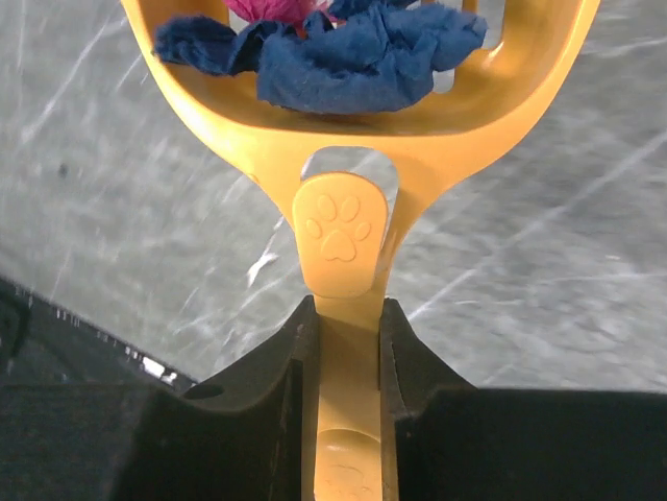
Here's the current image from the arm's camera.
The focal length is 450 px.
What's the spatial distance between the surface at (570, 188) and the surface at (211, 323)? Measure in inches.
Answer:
11.0 inches.
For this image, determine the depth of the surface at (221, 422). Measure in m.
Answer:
0.045 metres.
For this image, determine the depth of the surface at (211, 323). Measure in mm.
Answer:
365 millimetres.
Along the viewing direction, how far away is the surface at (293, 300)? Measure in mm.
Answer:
344 millimetres.
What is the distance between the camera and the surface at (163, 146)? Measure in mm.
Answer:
329 millimetres.
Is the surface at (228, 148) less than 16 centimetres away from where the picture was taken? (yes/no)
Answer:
Yes.
